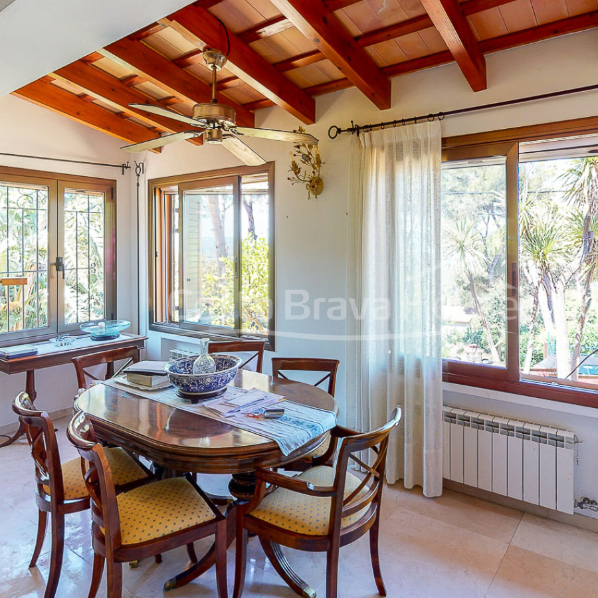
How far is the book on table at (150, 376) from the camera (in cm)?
252.1
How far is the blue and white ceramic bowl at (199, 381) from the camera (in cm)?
218.9
